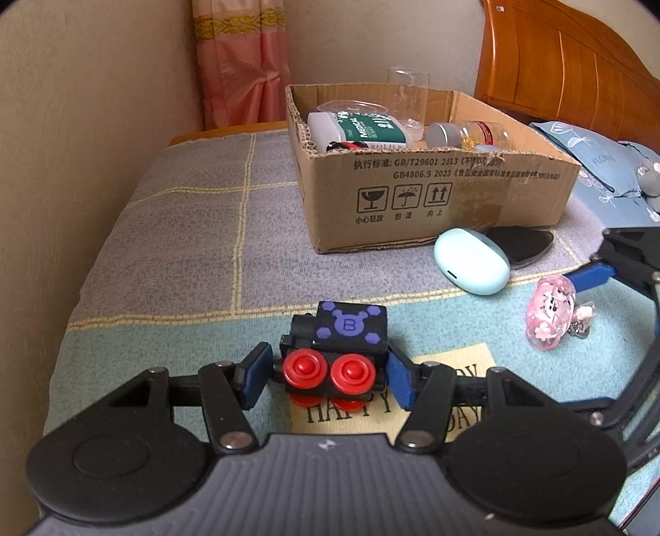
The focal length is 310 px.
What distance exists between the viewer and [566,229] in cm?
25.5

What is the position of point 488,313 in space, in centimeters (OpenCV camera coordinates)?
(10.8, 2.5, 18.4)

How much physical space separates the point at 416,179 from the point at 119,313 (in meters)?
0.217

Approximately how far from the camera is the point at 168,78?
459 mm

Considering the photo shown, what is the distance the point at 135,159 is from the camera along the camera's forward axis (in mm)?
372

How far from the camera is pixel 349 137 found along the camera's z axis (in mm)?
228

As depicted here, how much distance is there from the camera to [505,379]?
0.084 metres

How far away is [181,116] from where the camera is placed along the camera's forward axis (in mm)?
551

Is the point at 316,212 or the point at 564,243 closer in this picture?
the point at 316,212

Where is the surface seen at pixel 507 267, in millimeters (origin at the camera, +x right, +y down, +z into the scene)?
(126, -6, 187)

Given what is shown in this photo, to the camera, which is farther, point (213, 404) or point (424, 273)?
point (424, 273)

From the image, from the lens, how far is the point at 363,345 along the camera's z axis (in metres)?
0.135

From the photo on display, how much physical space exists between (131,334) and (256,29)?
69.2 cm

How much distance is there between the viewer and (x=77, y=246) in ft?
0.807

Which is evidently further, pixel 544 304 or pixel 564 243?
pixel 564 243

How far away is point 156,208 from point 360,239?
0.197 m

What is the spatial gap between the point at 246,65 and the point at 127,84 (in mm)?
366

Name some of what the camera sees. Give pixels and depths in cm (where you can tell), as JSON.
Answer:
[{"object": "box", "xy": [433, 202], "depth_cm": 20.0}, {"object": "black toy block", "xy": [338, 351], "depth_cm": 13.5}, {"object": "wooden headboard", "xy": [569, 74]}, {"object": "pill bottle", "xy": [466, 134], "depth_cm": 25.9}]
